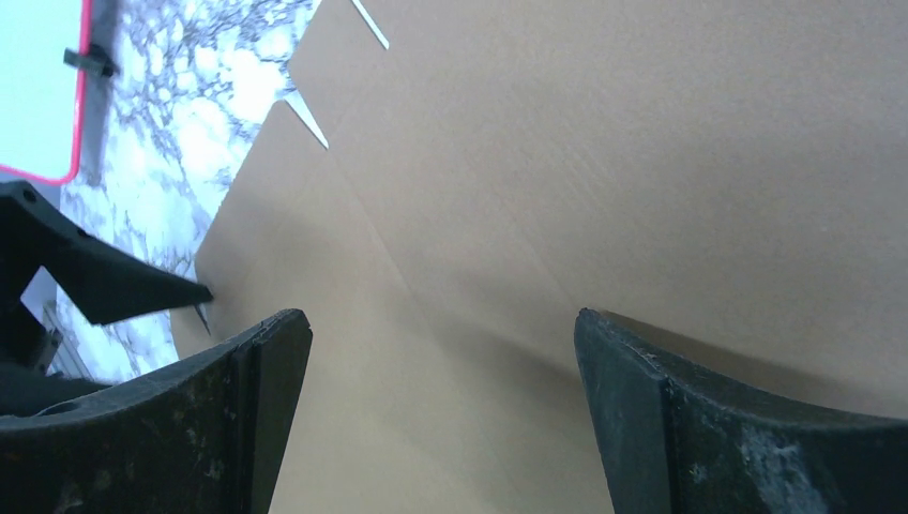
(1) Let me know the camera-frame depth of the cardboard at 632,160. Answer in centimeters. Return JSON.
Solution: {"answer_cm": 14.2}
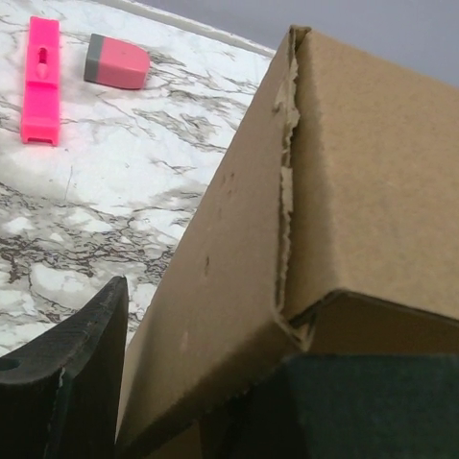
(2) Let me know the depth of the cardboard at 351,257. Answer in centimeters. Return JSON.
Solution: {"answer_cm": 4.1}
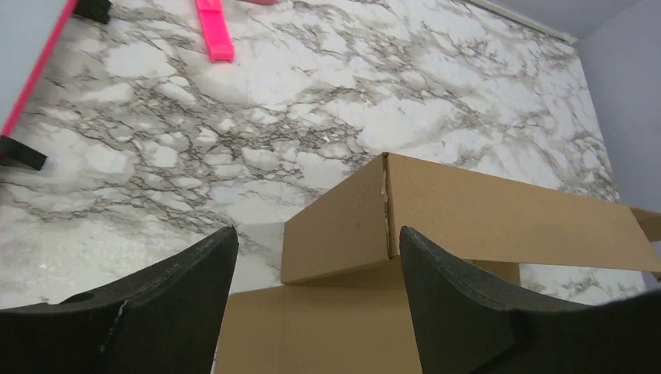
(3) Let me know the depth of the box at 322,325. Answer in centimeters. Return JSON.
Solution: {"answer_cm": 33.4}
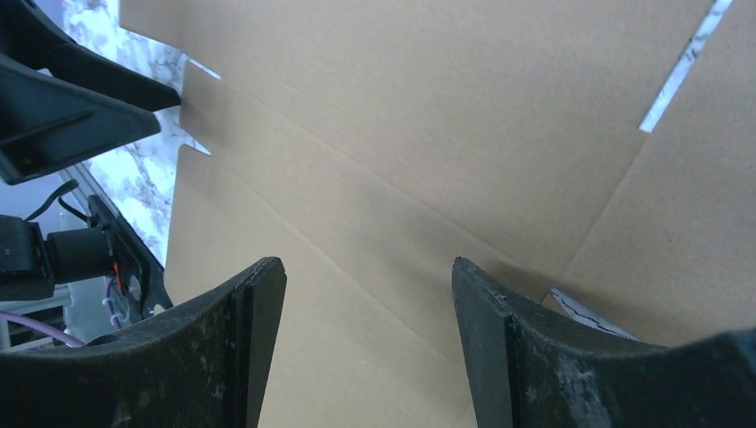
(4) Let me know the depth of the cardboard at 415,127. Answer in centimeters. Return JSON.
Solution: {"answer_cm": 17.5}
